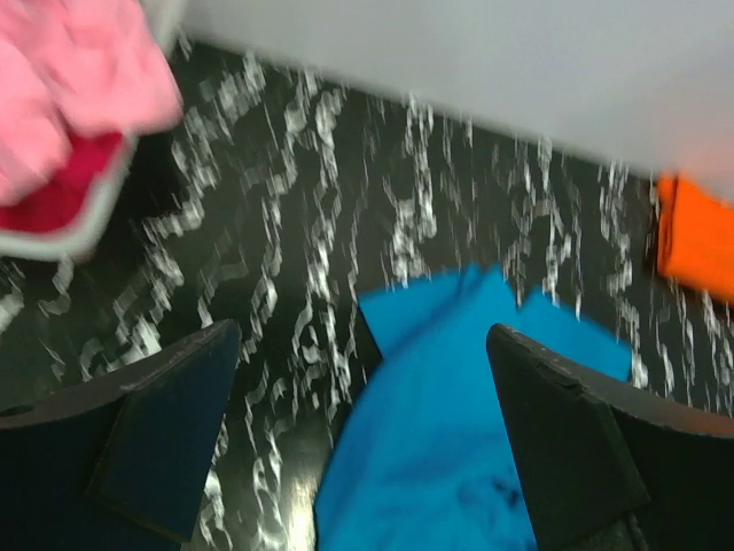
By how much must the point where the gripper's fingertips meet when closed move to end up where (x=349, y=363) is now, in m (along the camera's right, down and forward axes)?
(-0.019, 0.070, 0.332)

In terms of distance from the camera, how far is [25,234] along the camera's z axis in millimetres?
351

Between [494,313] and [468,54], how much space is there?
1.105 feet

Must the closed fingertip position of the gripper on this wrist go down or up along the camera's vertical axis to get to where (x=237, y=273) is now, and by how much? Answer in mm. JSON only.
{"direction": "up", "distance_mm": 26}

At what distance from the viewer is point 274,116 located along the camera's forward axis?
571 mm

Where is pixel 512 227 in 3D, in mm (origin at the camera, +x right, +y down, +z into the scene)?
(200, -72, 623)

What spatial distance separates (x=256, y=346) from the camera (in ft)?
1.50

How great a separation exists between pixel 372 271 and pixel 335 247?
52 millimetres

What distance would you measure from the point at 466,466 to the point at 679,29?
21.78 inches

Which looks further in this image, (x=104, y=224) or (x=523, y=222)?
(x=523, y=222)

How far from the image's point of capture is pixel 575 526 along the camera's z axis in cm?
9.0

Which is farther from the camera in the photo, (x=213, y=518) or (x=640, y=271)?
(x=640, y=271)

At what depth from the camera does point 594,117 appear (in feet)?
2.16

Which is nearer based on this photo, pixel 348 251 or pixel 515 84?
pixel 348 251

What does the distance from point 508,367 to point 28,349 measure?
17.22 inches

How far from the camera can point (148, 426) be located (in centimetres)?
8.9

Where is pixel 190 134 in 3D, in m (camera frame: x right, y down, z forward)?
(-0.210, -0.171, 0.524)

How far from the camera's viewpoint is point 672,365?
24.38 inches

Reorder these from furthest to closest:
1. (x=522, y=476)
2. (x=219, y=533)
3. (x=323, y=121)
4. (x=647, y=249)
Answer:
(x=647, y=249)
(x=323, y=121)
(x=219, y=533)
(x=522, y=476)

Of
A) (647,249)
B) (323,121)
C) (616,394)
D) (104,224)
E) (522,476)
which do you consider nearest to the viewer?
(616,394)

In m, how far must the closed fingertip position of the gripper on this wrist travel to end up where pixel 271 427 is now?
0.33

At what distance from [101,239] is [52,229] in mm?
92

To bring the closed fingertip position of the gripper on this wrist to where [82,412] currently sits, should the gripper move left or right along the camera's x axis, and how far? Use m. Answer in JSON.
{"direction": "left", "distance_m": 0.046}

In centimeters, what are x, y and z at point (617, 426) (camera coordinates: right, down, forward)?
(4.2, 2.5, 7.5)

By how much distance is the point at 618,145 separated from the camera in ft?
2.31

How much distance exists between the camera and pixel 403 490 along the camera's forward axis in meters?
0.40

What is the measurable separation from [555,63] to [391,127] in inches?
8.97
